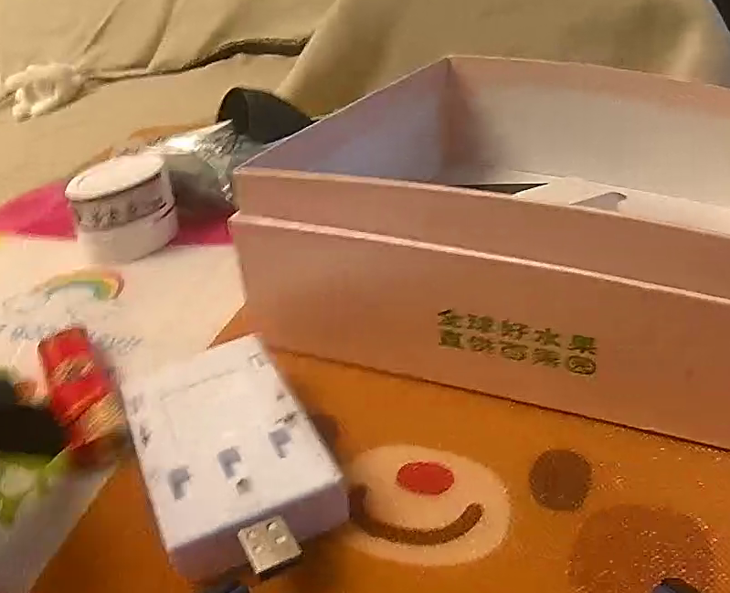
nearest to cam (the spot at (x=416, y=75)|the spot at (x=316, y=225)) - the spot at (x=316, y=225)
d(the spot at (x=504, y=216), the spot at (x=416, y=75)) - 0.171 metres
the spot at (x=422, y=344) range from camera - 0.213 metres
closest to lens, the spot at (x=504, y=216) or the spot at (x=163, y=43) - the spot at (x=504, y=216)
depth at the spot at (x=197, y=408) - 0.192 metres
